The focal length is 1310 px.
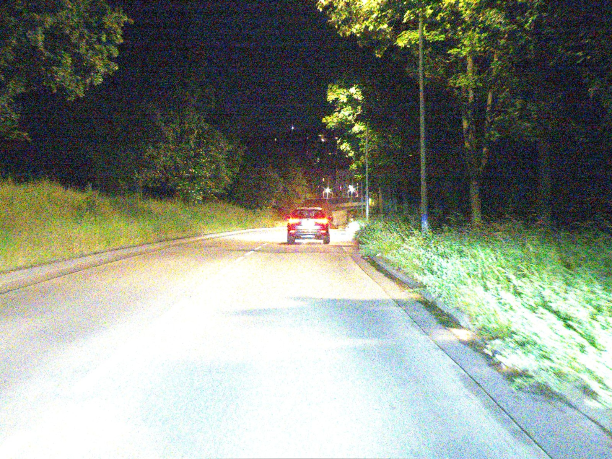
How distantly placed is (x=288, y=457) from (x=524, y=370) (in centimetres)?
452

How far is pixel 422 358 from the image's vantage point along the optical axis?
1312 centimetres

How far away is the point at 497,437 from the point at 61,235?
23114 millimetres

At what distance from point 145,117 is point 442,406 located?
52.9m

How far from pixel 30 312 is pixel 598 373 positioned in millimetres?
9695

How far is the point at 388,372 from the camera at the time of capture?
39.4 ft

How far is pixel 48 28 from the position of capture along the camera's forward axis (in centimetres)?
2611

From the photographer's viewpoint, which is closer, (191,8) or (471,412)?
(471,412)

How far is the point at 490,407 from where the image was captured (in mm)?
9979

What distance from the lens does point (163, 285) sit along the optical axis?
78.1ft

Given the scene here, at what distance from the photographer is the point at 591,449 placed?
8.24 metres

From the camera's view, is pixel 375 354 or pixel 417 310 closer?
pixel 375 354

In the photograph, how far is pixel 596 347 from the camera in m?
9.93

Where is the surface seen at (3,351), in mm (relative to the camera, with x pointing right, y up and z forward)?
(-3056, -1227, 13254)

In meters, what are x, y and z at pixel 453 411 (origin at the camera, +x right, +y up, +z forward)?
(1.10, -1.35, 9.77)

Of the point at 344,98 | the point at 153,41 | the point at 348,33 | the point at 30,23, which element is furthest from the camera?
the point at 344,98

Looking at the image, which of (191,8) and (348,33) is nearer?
(348,33)

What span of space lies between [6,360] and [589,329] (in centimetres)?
547

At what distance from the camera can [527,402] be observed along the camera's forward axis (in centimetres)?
1022

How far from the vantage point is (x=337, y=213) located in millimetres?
55182

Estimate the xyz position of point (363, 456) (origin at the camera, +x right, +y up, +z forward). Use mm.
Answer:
(348, -1362, 7925)

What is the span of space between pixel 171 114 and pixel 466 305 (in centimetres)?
4247

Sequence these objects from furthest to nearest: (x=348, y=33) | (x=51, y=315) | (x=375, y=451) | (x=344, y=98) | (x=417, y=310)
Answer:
(x=344, y=98) → (x=348, y=33) → (x=417, y=310) → (x=51, y=315) → (x=375, y=451)
